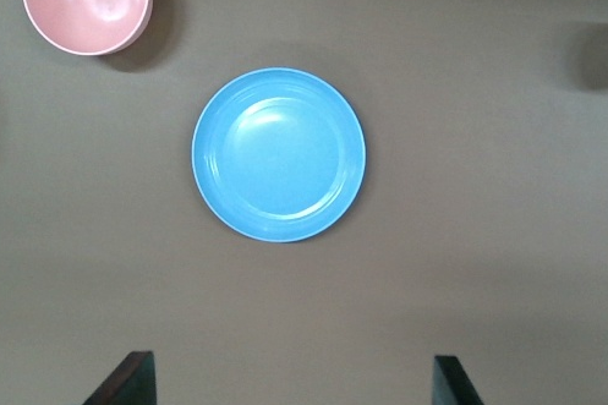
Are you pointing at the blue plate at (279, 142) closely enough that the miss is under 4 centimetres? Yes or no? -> No
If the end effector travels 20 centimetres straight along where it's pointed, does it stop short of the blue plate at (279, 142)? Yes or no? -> Yes
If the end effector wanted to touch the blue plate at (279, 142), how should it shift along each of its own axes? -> Left by 4.4 centimetres, up by 7.4 centimetres and forward by 40.6 centimetres
